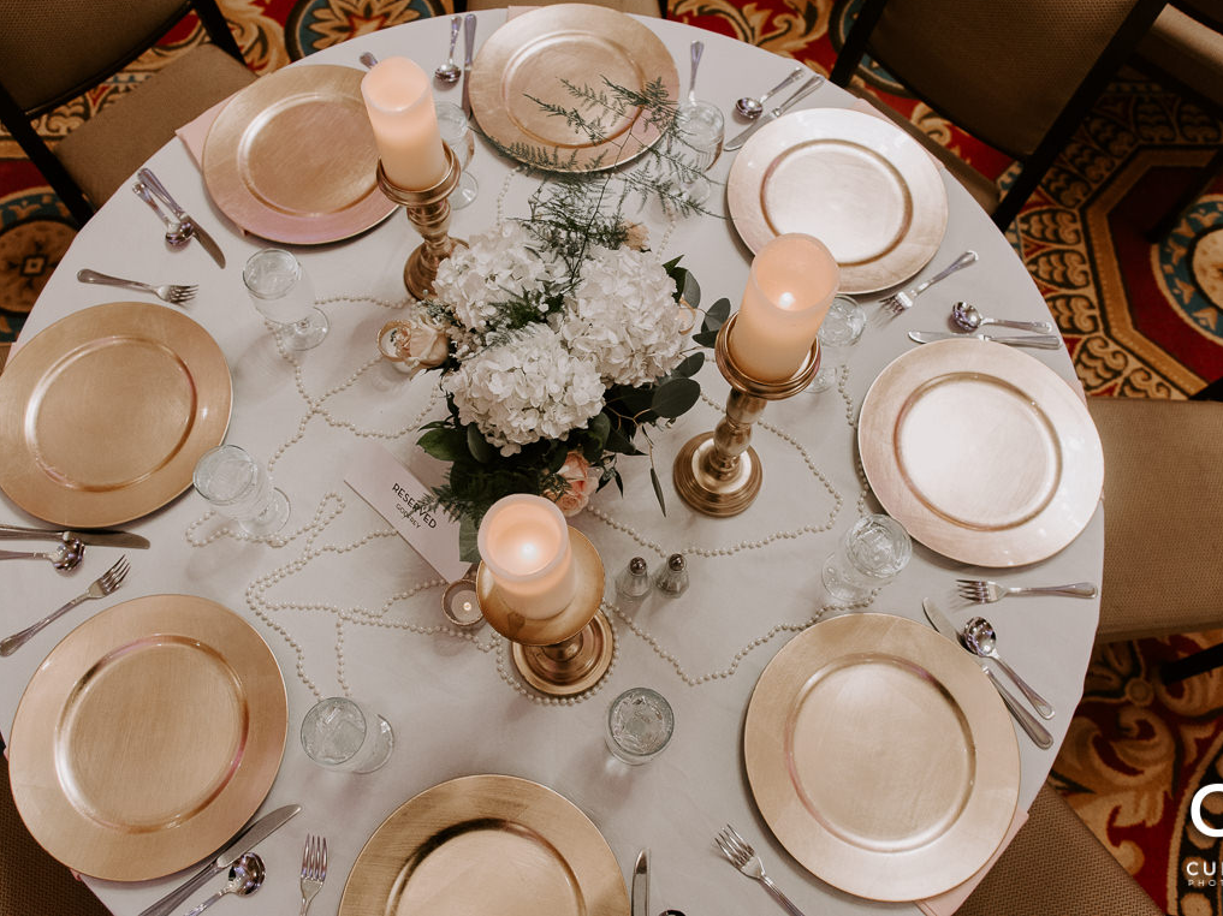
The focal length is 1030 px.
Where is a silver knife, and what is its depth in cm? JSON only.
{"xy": [60, 531], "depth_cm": 126.9}
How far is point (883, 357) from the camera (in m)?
1.380
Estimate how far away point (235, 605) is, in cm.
124.2
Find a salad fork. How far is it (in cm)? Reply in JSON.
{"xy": [1001, 590], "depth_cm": 125.0}
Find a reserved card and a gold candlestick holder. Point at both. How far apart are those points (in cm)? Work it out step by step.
Reserved card: pixel (407, 509), depth ≈ 129.0 cm
Gold candlestick holder: pixel (726, 446), depth ≈ 124.1 cm
Offset in the image plane ≈ 40.3 cm
Depth offset = 129.0 - 124.1 = 4.9 cm
Distance = sqrt(offset in the image plane^2 + depth offset^2) = sqrt(40.3^2 + 4.9^2) = 40.6 cm
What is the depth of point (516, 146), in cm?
144.8
